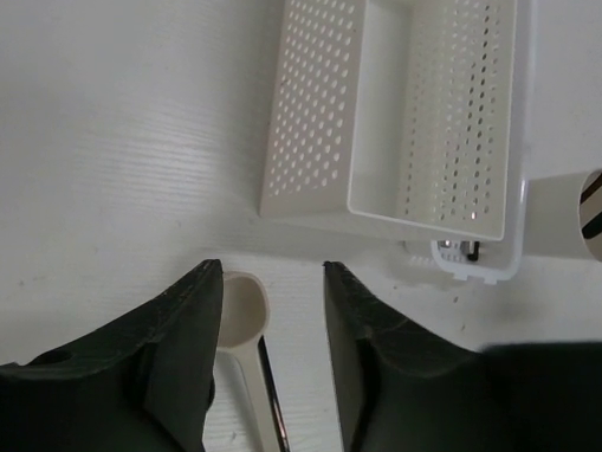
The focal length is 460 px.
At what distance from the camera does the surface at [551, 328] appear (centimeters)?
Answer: 47.5 cm
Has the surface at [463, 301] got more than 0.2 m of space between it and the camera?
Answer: yes
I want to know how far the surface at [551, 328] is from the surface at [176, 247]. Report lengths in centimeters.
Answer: 39.3 cm
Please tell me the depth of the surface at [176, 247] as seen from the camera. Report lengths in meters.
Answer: 0.282 m
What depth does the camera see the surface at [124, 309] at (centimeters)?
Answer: 26.6 cm
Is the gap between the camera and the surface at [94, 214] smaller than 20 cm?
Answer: no
